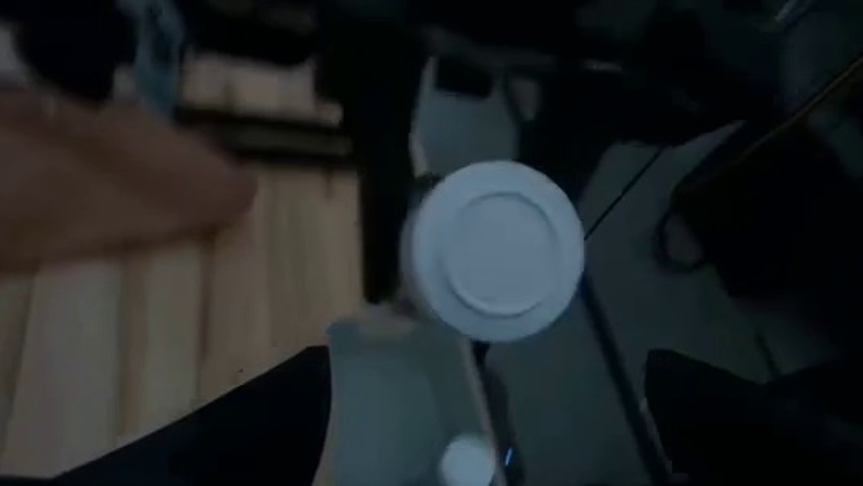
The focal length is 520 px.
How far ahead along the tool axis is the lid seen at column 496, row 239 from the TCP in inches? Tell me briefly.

The lid seen at column 496, row 239: 1.4 inches.

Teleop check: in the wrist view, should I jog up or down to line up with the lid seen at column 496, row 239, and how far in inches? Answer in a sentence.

Nudge it 0.7 inches up.

